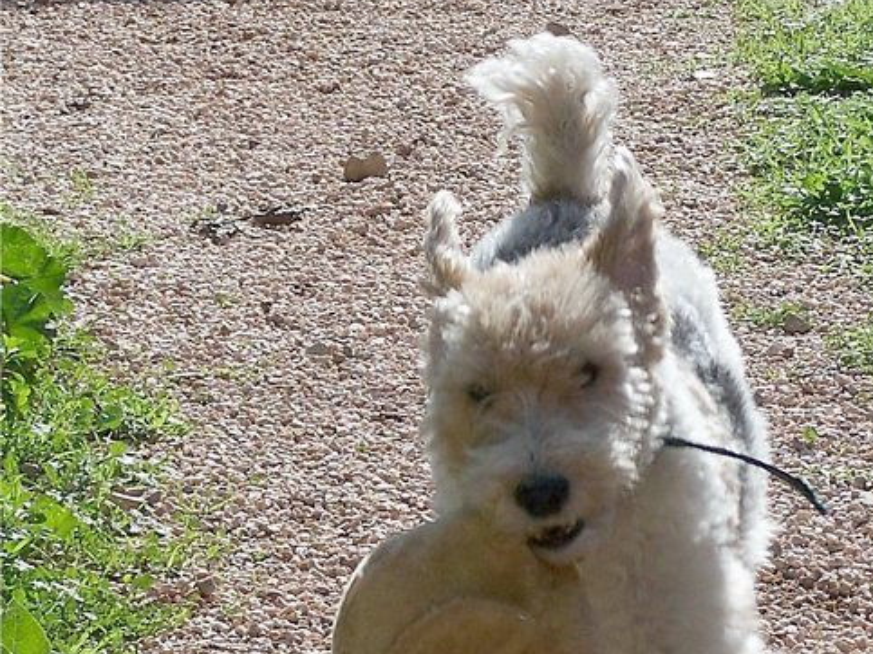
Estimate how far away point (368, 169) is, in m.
7.648
